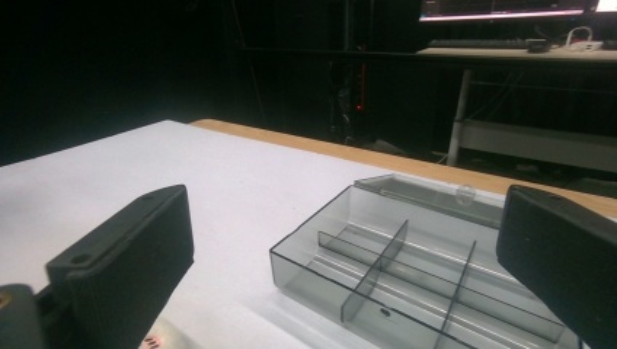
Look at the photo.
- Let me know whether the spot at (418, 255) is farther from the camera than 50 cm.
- nope
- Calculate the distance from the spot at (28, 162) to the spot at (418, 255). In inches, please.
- 23.6 in
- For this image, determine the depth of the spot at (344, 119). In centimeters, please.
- 204.5 cm
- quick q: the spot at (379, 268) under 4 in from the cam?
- nope
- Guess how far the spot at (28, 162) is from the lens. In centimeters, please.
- 50.4 cm
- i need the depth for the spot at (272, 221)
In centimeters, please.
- 33.7 cm
